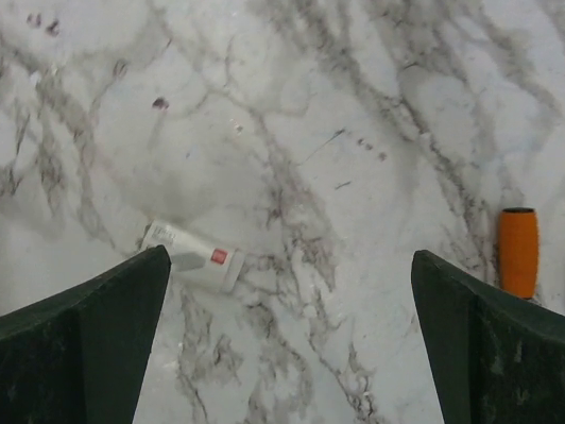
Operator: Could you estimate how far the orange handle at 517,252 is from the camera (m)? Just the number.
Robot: 0.287
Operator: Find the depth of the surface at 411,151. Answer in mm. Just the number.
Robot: 299
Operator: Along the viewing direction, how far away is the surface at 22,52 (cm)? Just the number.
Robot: 26.4
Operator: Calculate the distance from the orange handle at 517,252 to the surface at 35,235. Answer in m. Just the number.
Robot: 0.323
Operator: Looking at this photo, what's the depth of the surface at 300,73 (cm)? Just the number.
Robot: 28.7
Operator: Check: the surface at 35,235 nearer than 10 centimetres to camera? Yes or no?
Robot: no
